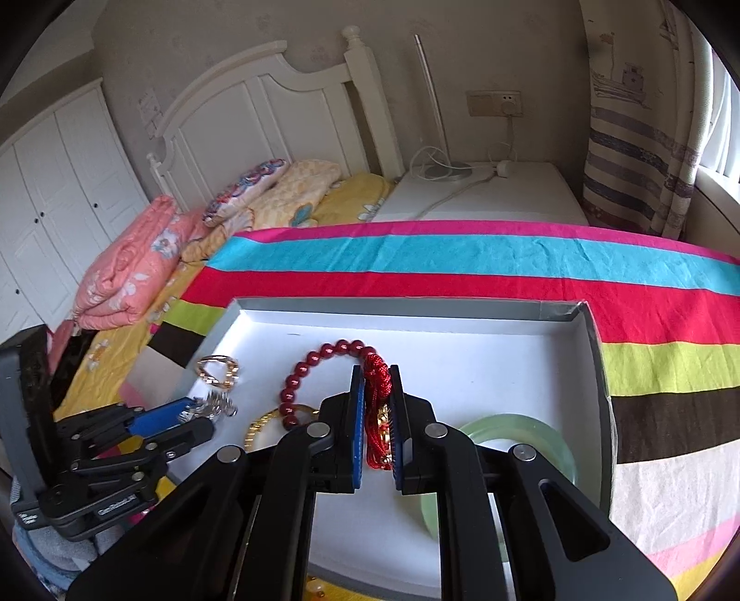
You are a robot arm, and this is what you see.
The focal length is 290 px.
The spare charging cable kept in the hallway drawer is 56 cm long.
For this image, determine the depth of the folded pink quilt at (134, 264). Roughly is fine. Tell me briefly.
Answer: The camera sees the folded pink quilt at (134, 264) at a depth of 745 millimeters.
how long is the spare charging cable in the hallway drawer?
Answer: The spare charging cable is 56 cm long.
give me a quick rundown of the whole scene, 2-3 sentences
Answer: Bedroom scene with a black gripper in front, holding the red tassel end of a dark red bead bracelet over a shallow white-lined box. The box also has a pale green bangle and some gold-coloured jewellery, and sits on a cloth with multicoloured stripes. Behind it are a bed with a white headboard, a white bedside table, a white wardrobe and a curtain by the window.
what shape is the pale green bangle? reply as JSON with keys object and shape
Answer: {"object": "pale green bangle", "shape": "ring"}
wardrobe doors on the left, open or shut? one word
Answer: Shut
